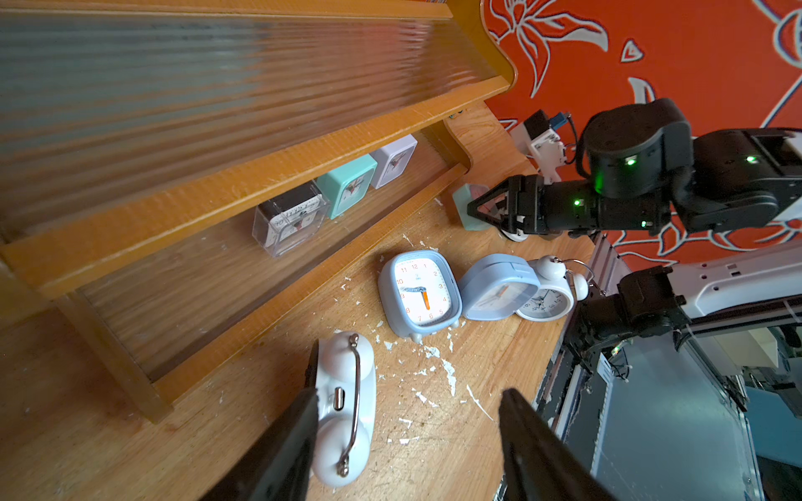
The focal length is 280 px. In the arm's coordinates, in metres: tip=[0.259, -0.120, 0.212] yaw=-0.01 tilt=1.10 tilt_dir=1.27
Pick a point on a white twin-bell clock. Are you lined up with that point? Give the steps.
White twin-bell clock: pixel (342, 407)
Spot straight below the gripper: (294, 418)
Gap right in the image: about 0.014 m
Gap up in the image: about 0.003 m
Image right, in the arm's axes = (cos(yaw), sin(yaw)) = (cos(-0.01), sin(-0.01)) = (1.000, -0.010)
Image up, in the arm's axes = (-sin(yaw), cos(yaw)) = (0.010, 1.000)
Move = gap right * image right + gap up * image up = 0.014 * (1.000, -0.010) + 0.003 * (0.010, 1.000) = (0.014, 0.003) m
Target = tip + move = (0.259, -0.120) + (0.014, 0.003) = (0.273, -0.117) m
Length of the move = sqrt(0.014^2 + 0.003^2) = 0.014 m
Lined up (within 0.02 m)? 0.014 < 0.02, so yes
